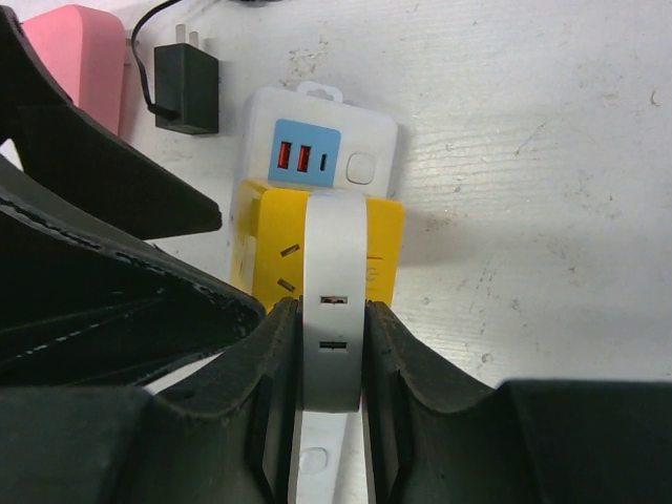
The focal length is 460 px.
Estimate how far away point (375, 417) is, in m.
0.111
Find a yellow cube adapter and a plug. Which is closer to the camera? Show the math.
Yellow cube adapter: at (270, 212), depth ≈ 16.9 cm
Plug: at (187, 67), depth ≈ 27.1 cm
Comparison: 16.9 < 27.1
Answer: yellow cube adapter
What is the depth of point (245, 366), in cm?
8.8
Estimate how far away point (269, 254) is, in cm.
17.0
